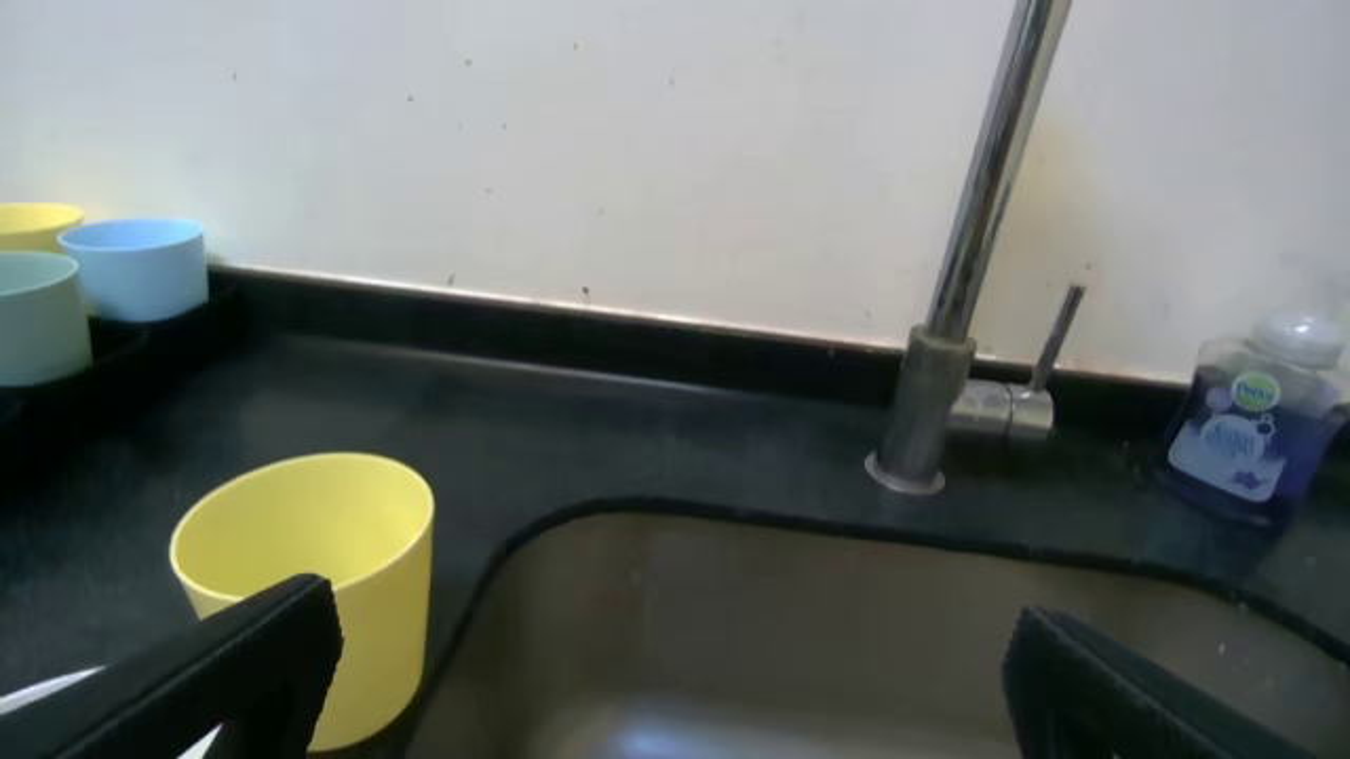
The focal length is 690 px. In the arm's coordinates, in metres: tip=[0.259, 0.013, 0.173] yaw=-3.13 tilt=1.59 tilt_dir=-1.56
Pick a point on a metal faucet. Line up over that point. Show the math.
Metal faucet: at (975, 232)
Spot straight below the gripper: below the image
Error right in the image ≈ 0.164 m
Error up in the image ≈ 0.312 m
Image right, in the arm's axes = (cos(yaw), sin(yaw)) = (cos(-3.13), sin(-3.13)) = (-1.000, -0.012)
Image up, in the arm's axes = (-sin(yaw), cos(yaw)) = (0.012, -1.000)
Move = error right · image right + error up · image up = 0.164 · (-1.000, -0.012) + 0.312 · (0.012, -1.000) = (-0.160, -0.314) m
New position = tip + move = (0.259, 0.013) + (-0.160, -0.314) = (0.099, -0.301) m
Distance to move = √((-0.160)² + (-0.314)²) = 0.352 m
Lined up already (within 0.02 m)? 0.352 ≥ 0.02, so no
